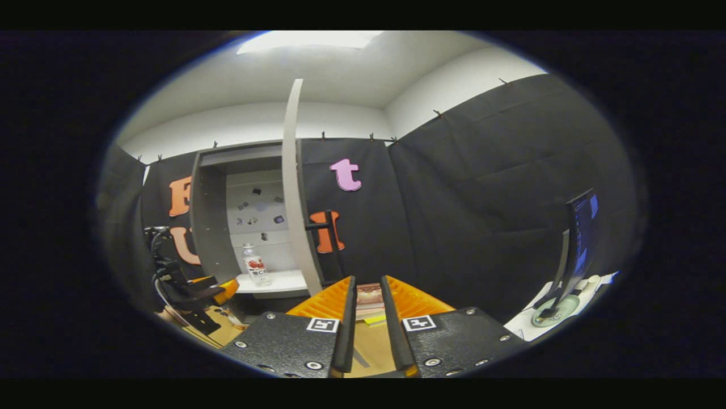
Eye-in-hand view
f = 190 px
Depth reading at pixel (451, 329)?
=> About 44 mm
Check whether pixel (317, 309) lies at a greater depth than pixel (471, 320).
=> Yes
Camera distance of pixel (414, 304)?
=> About 75 mm
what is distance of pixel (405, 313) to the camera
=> About 68 mm
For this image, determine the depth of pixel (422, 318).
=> About 54 mm
